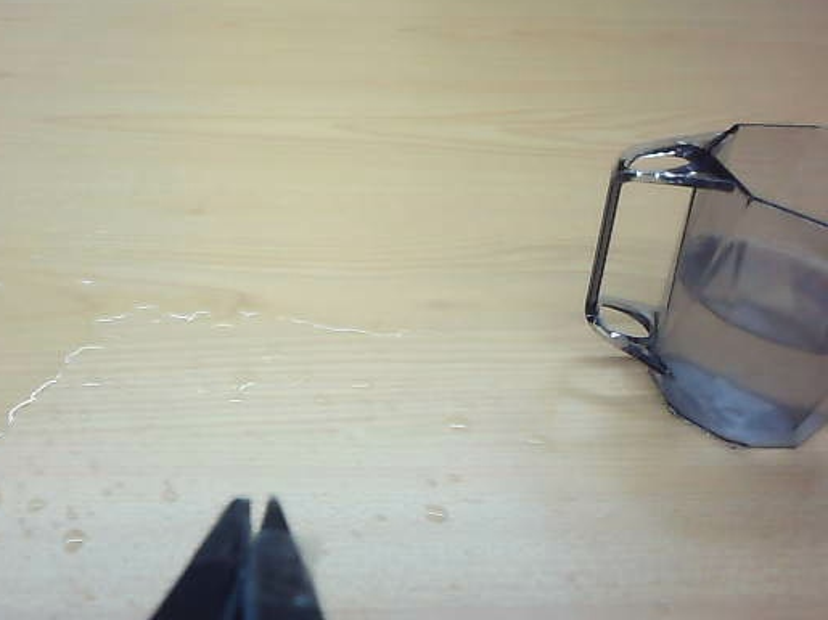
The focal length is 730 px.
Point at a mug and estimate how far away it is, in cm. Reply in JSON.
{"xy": [748, 301], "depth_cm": 24.7}
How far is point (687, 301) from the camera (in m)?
0.27
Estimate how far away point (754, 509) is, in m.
0.26
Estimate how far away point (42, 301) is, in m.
0.34
